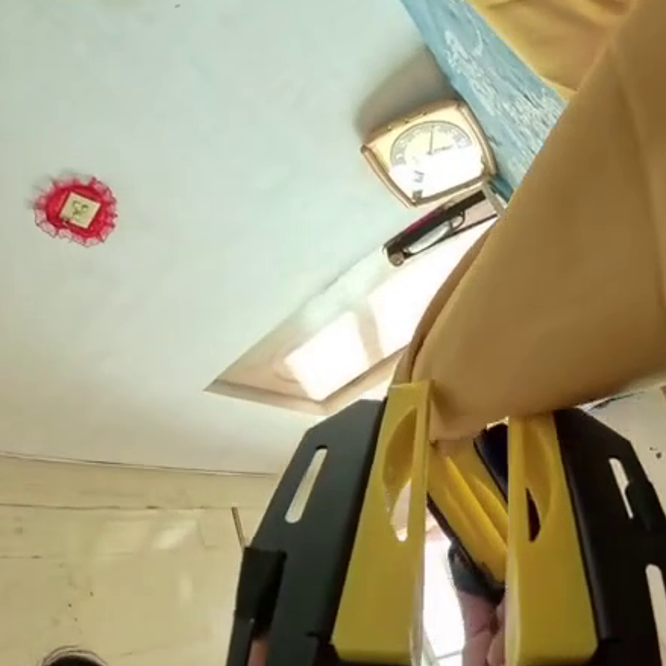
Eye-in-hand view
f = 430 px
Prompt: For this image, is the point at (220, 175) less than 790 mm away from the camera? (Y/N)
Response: N

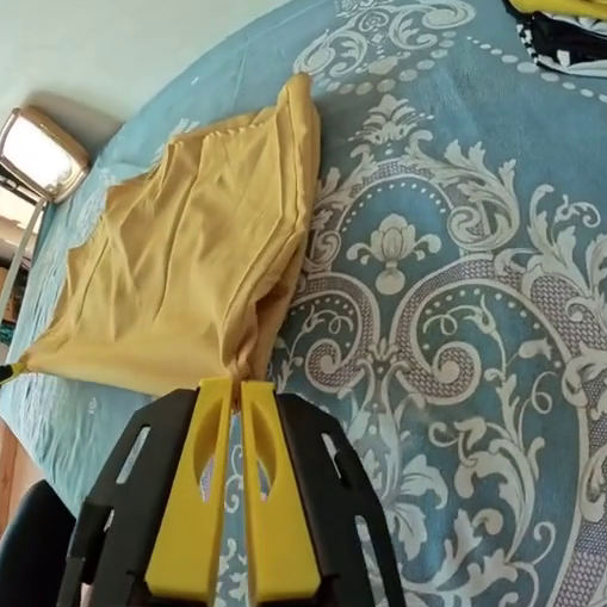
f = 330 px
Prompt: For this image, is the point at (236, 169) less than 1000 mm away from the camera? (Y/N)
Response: Y

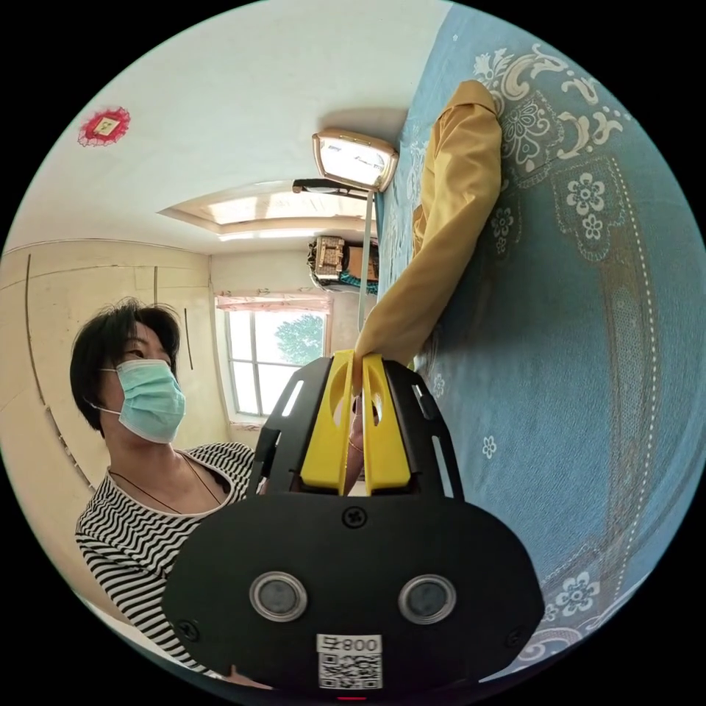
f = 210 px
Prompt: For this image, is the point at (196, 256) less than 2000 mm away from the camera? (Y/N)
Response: N

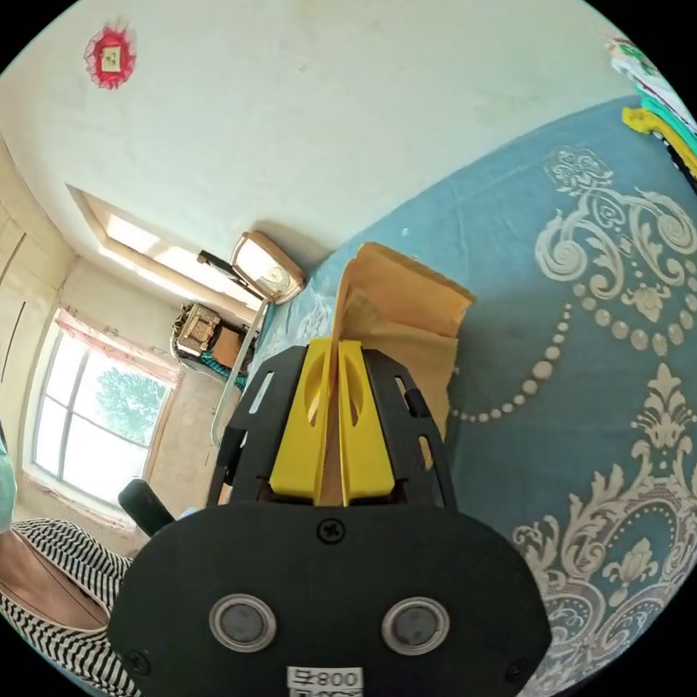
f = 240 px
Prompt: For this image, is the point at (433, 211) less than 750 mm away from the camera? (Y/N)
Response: Y

